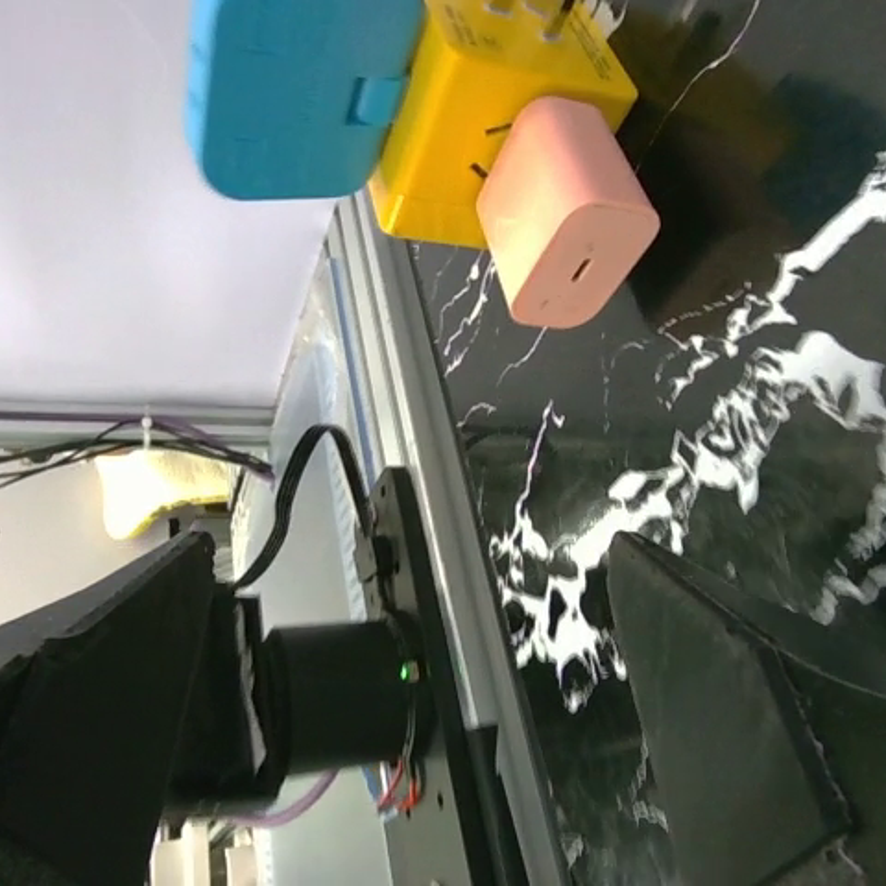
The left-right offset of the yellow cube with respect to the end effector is 19 mm right.
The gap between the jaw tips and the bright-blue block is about 119 mm.
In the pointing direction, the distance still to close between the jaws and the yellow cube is 108 mm.
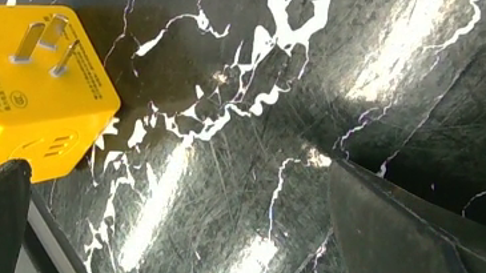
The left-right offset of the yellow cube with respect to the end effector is 62 mm left.
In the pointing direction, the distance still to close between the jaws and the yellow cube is 53 mm.
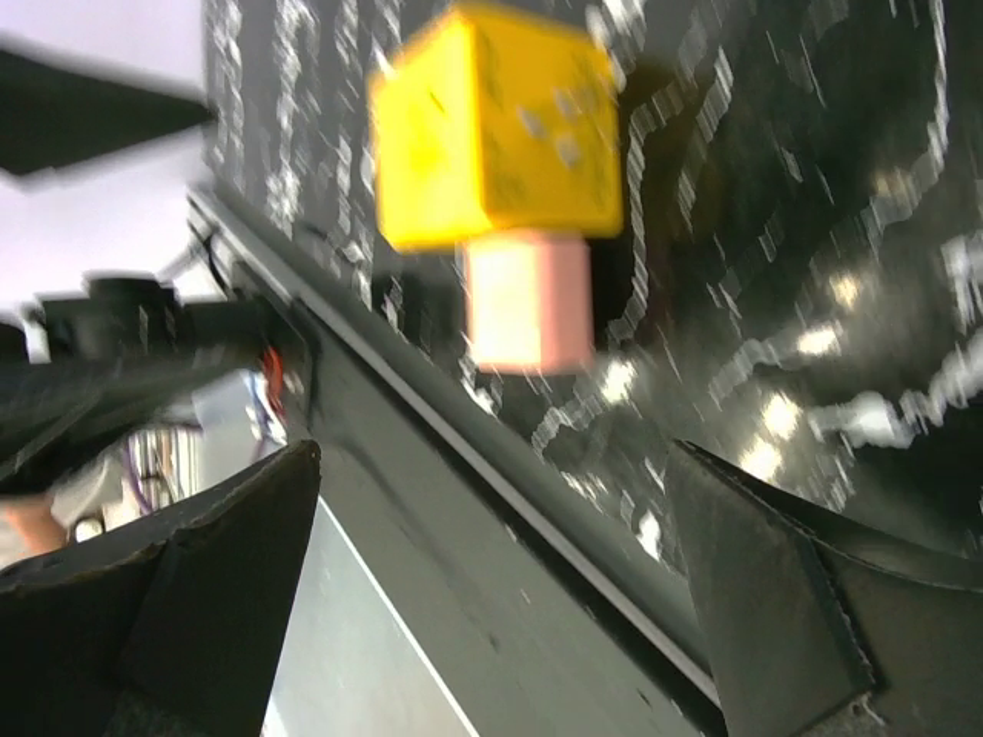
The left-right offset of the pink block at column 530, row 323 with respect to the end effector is 12 mm right.
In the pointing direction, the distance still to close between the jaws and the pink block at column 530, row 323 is 54 mm.
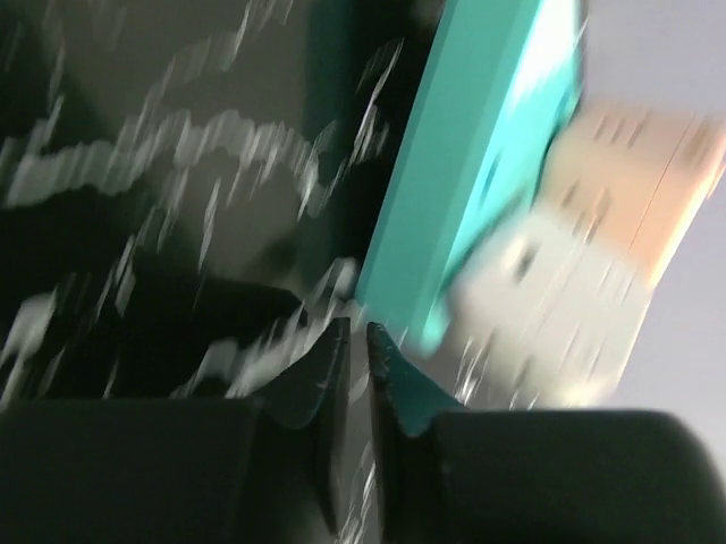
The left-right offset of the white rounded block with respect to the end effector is 62 mm right.
